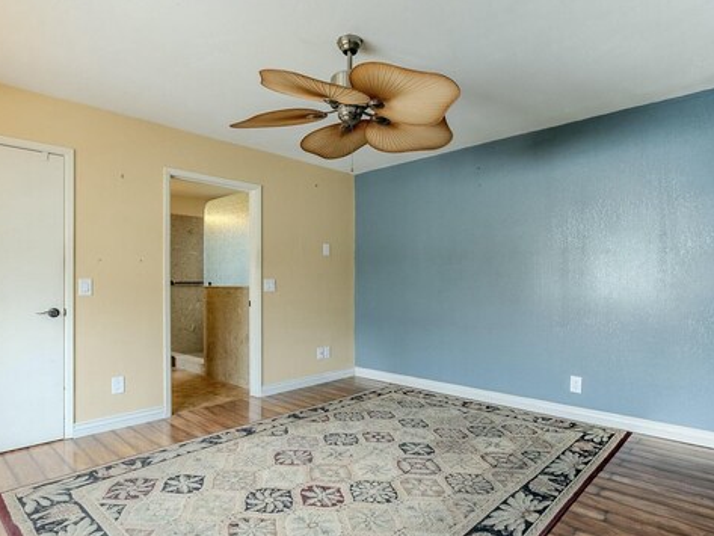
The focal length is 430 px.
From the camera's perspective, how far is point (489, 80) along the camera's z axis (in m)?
2.79

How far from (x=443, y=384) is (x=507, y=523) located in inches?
92.7

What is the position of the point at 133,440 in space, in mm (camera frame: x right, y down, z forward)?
(-1573, 1222, 3086)

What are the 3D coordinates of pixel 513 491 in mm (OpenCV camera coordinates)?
(834, 1186, 2203)

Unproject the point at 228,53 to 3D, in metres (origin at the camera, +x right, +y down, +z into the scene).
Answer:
(-0.73, -1.22, 2.54)

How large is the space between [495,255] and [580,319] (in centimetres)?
92

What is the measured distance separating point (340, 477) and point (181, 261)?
16.4 feet

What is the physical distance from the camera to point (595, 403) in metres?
3.29

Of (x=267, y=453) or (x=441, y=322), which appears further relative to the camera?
(x=441, y=322)

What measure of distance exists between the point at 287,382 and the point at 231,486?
2.14 m

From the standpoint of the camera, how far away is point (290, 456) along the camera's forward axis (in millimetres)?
2712

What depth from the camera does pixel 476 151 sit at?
4.13m

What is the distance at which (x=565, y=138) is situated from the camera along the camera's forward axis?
354 centimetres

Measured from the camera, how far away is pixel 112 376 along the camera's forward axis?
11.0ft

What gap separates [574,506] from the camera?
2.06 metres

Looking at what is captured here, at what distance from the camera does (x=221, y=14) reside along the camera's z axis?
7.12 ft

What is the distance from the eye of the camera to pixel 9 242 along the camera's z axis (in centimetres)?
295

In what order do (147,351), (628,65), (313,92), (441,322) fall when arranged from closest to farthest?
(313,92) < (628,65) < (147,351) < (441,322)

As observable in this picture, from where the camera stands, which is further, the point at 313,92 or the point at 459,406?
the point at 459,406

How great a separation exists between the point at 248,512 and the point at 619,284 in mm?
2969

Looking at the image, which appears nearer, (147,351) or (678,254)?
(678,254)

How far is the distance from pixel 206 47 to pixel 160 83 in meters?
0.62

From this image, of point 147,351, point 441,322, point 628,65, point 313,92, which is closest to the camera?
point 313,92
